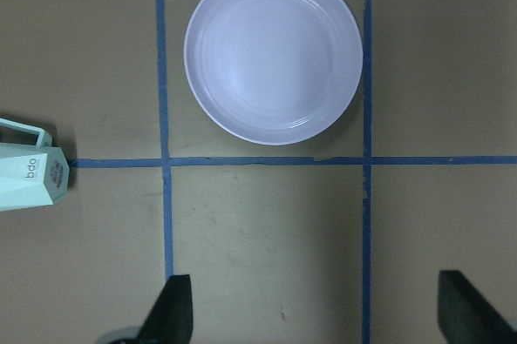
1. distance from fingertips to the plate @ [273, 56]? Tell me briefly.
About 35.0 cm.
